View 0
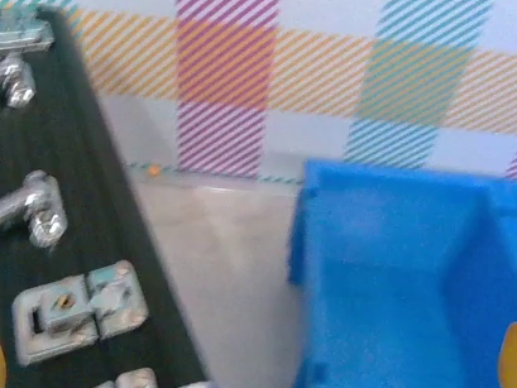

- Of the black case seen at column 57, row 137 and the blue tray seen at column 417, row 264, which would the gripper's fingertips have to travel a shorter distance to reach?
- the black case
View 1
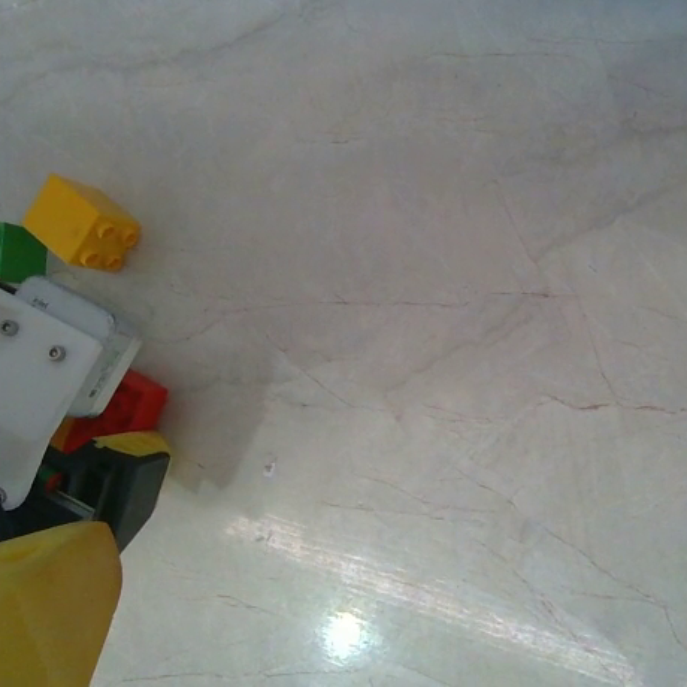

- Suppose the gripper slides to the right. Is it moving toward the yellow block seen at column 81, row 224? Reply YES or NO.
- NO
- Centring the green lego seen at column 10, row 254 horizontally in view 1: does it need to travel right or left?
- right
